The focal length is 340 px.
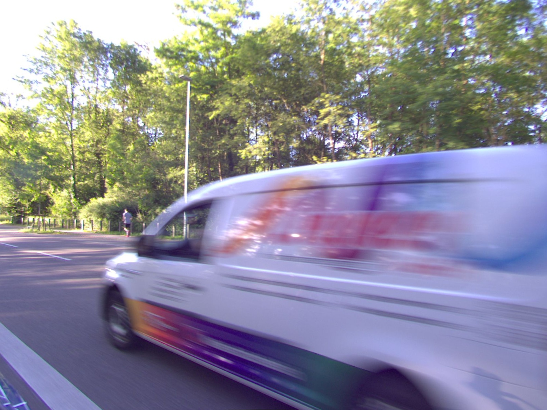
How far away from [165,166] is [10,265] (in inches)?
537

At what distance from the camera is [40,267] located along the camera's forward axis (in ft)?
30.0

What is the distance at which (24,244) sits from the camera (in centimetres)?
1577

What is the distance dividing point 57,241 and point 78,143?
2504 cm

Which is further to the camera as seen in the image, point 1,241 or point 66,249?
point 1,241

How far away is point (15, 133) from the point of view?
38.8m

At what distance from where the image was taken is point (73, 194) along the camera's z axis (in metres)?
33.0

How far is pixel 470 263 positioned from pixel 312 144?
29.3m

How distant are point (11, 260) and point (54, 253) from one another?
168cm

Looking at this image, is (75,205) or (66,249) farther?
(75,205)

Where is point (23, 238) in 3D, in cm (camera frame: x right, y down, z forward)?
(-1441, 189, 1922)

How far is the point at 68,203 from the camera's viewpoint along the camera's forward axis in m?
33.3

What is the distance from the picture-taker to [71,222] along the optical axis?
110 feet

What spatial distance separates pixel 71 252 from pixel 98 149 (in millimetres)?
23459

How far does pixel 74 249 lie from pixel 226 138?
13.6 meters

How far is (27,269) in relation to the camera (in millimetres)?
8946

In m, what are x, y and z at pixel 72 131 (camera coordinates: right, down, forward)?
(-18.29, -6.57, 30.45)

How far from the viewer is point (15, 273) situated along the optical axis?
8.15m

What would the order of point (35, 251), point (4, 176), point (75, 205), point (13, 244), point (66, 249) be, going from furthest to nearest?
point (4, 176) → point (75, 205) → point (13, 244) → point (66, 249) → point (35, 251)

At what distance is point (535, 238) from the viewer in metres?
1.43

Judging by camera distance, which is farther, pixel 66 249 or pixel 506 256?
pixel 66 249

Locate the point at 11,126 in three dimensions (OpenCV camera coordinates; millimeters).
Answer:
(-30752, -8962, 39004)

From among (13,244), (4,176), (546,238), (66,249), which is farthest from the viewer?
(4,176)
